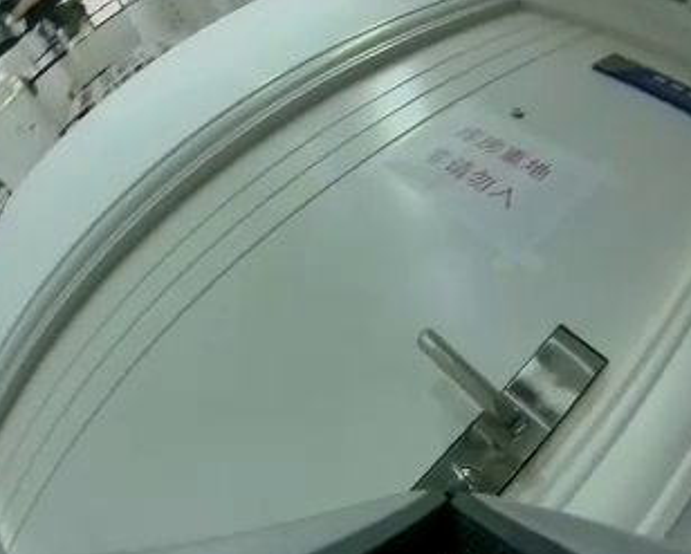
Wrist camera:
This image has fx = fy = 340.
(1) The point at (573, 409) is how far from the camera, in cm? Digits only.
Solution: 26.9
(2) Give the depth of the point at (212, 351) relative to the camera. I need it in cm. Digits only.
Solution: 50.6
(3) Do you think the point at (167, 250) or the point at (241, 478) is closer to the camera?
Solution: point at (241, 478)
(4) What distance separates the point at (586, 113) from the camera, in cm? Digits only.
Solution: 49.7
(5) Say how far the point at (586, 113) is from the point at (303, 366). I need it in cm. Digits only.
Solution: 65.4
